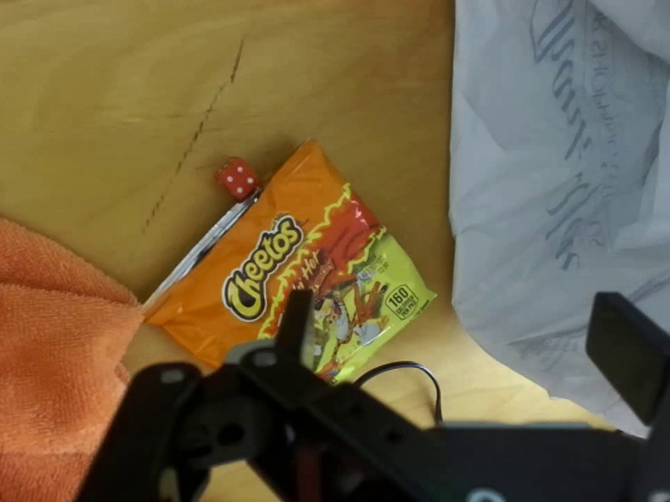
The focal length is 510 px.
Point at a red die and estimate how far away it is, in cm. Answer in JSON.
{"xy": [237, 178], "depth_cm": 25.1}
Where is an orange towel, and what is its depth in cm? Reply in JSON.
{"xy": [2, 334], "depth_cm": 19.9}
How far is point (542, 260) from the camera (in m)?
0.363
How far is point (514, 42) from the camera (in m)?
0.320
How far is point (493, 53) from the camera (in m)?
0.315
